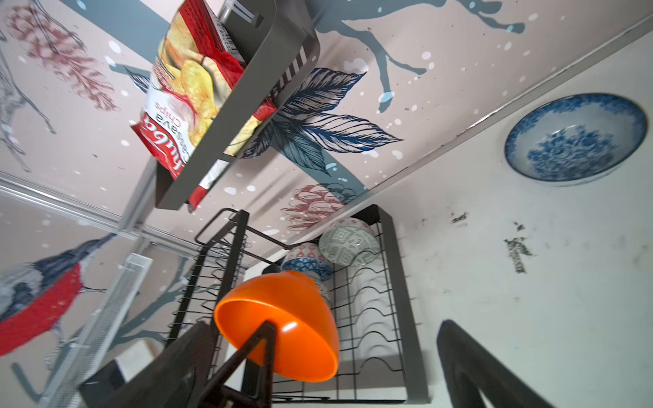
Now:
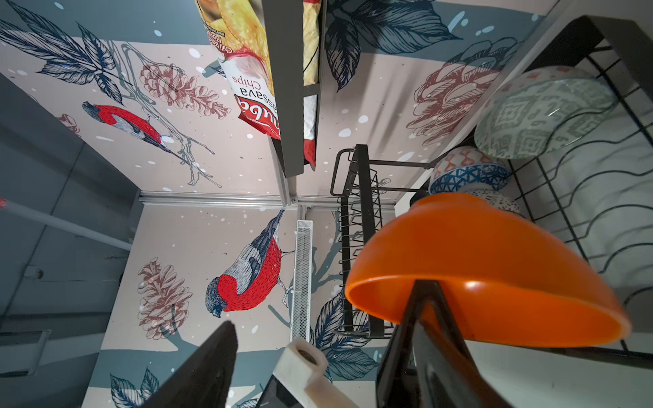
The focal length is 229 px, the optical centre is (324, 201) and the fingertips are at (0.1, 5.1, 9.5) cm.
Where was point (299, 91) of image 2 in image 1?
[217, 154]
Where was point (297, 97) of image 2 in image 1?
[213, 157]
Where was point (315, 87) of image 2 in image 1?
[231, 158]
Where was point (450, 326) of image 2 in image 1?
[269, 359]
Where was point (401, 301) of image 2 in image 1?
[247, 333]
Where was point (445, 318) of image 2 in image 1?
[269, 352]
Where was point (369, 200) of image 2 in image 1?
[235, 259]
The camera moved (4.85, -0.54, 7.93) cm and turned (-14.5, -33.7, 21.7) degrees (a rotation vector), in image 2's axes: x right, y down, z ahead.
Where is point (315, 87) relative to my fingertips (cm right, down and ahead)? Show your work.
Match in image 1: (231, 158)
Lens distortion: small
With the camera's turn undone = (231, 158) rotated by (14.5, 33.7, -21.7) degrees = (347, 112)
Shift in x = 347 - 315 = 32 px
Pixels from centre = 347 - 324 = 23 px
Depth = (focal length * move right - pixels from centre * move ahead) / shift = (229 * 4.85 - 23 * 7.93) / 32 = (1110.65 - 182.39) / 32 = 928.26 / 32 = 29.0 cm
Right of the camera: about -1.2 cm
Down from the camera: about -13.4 cm
From the fingertips = (right, down, depth) - fingertips = (-1.2, -13.4, 29.0) - (0.1, 5.1, 9.5) = (-1.3, -18.5, 19.5) cm
Would the fingertips close on that exact spot? no
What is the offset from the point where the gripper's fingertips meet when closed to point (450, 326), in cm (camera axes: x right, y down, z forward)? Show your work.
Match in image 1: (269, 359)
Lens distortion: small, but non-square pixels can throw off triangulation
Estimated depth: about 14.8 cm
Right of the camera: about 8.1 cm
Down from the camera: about 7.5 cm
From the fingertips = (right, down, depth) - fingertips = (8.1, 7.5, 14.8) - (0.1, 5.1, 9.5) = (8.0, 2.4, 5.3) cm
Would the fingertips close on that exact spot? no
